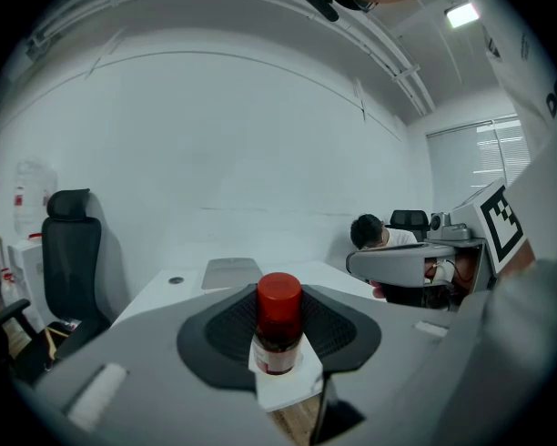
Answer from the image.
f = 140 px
Is the spot at (225, 268) more remote from the camera than the spot at (256, 258)? Reply YES or NO.
NO
Which of the two, the spot at (284, 200) or the spot at (354, 161), is further from the camera?
the spot at (354, 161)
I need to know if the spot at (299, 246) is closer than 700 millimetres to the camera. Reply YES or NO.
NO
Between the spot at (369, 115) and the spot at (345, 176), which is at greater depth?
the spot at (369, 115)
The spot at (225, 268) to the spot at (256, 258), how far?
around 263 millimetres
distance from the spot at (369, 115) to the spot at (354, 161)?
around 770 millimetres
